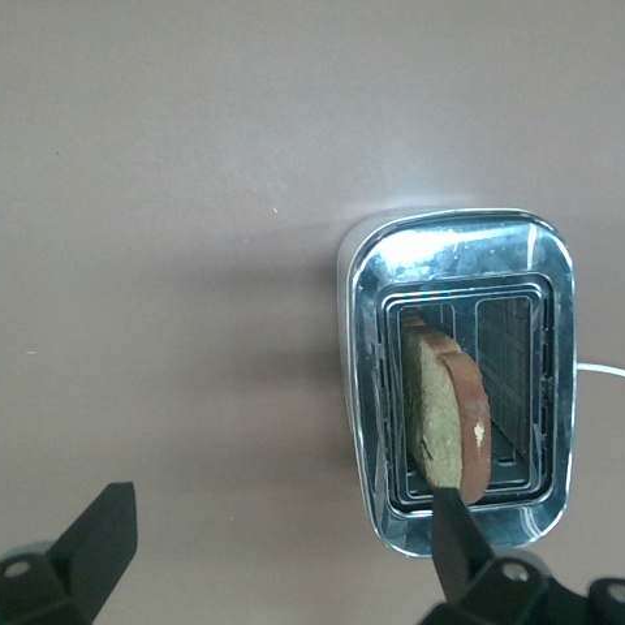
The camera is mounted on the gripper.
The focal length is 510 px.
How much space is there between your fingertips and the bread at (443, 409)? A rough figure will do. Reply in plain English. Approximately 18 cm.
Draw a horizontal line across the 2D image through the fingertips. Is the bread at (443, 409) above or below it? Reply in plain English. In the 2D image, the bread at (443, 409) is above the fingertips.
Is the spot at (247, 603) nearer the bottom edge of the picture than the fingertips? Yes.
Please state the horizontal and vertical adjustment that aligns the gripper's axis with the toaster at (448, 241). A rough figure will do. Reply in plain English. Go 9 cm to the right and 9 cm up.
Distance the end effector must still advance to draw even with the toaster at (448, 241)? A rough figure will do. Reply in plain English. About 17 cm, forward only.
